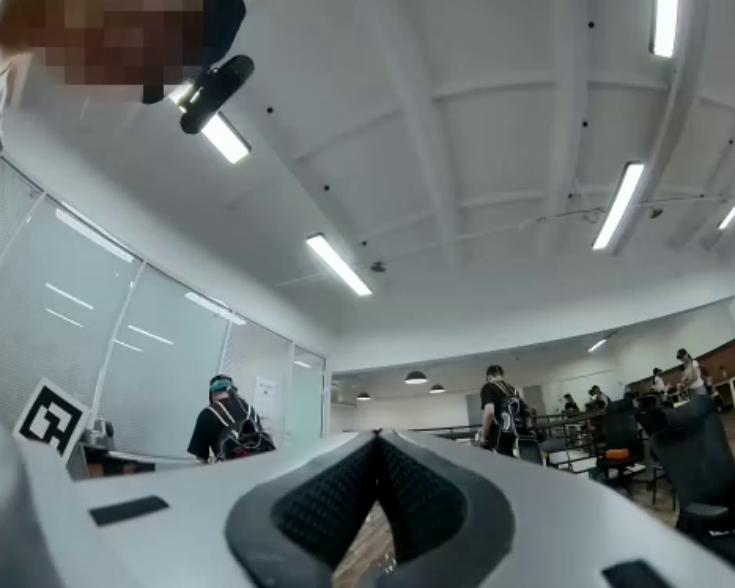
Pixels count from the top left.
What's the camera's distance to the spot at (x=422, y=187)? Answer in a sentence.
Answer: From the viewpoint of this photo, the spot at (x=422, y=187) is 2.90 metres away.
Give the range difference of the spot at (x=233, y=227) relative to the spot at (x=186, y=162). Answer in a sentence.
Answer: From the camera, the spot at (x=233, y=227) is more distant than the spot at (x=186, y=162) by 0.97 metres.
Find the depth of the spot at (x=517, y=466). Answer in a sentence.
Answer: The picture puts the spot at (x=517, y=466) at a depth of 0.05 metres.
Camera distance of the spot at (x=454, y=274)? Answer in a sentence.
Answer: The range from the camera to the spot at (x=454, y=274) is 4.11 metres.
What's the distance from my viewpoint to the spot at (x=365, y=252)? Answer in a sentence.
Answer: The z-distance from the camera to the spot at (x=365, y=252) is 3.94 metres.
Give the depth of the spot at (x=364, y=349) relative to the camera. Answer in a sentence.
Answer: In camera coordinates, the spot at (x=364, y=349) has a depth of 4.23 metres.
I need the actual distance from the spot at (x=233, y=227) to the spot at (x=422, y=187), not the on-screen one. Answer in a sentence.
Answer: The spot at (x=233, y=227) and the spot at (x=422, y=187) sit about 2.64 metres from each other.
